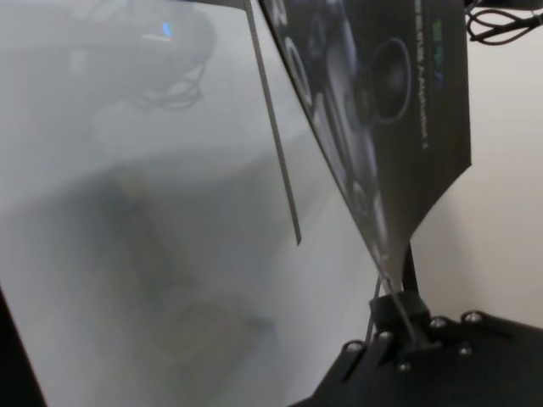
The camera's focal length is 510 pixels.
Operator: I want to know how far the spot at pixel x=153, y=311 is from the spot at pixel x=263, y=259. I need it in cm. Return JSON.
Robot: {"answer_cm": 19.7}
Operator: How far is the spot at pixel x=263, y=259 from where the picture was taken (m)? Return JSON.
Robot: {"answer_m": 0.559}
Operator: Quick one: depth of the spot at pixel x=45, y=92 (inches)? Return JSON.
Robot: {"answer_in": 12.0}
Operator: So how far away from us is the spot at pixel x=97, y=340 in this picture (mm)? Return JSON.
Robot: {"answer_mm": 327}
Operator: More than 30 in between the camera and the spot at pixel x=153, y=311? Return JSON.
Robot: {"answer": false}
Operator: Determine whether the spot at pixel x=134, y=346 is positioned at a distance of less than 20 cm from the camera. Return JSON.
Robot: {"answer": false}
